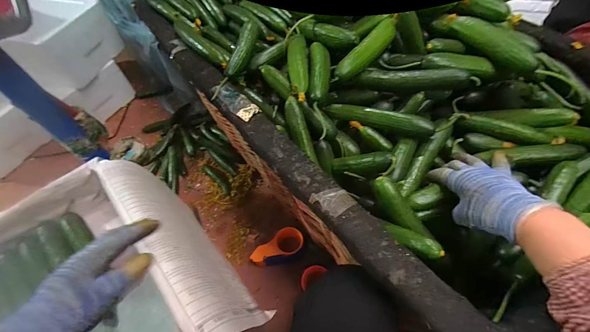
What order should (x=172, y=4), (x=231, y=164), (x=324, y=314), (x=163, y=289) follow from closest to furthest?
(x=163, y=289)
(x=324, y=314)
(x=172, y=4)
(x=231, y=164)

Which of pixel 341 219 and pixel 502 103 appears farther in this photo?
pixel 502 103

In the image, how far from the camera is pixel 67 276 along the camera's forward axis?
270mm

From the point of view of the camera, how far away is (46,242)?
48.0 centimetres

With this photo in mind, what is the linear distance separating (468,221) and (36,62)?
1.140 m

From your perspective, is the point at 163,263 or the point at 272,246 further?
the point at 272,246

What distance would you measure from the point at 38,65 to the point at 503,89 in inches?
46.74

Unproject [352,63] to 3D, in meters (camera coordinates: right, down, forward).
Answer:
(0.094, -0.168, 0.451)

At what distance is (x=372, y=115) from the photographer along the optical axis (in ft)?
1.545

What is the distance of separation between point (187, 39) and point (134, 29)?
1.946 feet

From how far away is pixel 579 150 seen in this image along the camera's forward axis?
0.465 meters

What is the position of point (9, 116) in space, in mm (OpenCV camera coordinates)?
(-947, -165, 913)

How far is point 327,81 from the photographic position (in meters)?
0.472

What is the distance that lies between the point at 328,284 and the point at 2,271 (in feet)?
1.778

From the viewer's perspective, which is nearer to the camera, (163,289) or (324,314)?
(163,289)

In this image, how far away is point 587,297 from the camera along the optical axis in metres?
0.239

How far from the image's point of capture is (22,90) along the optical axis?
520mm

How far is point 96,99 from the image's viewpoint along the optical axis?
1.049 meters

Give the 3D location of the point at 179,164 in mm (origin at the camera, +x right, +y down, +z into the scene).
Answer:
(-420, -4, 1006)

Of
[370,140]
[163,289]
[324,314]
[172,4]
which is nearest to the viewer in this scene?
[163,289]

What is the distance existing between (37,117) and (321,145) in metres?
0.588

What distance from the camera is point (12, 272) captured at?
0.463 m

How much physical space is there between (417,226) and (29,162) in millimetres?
1378
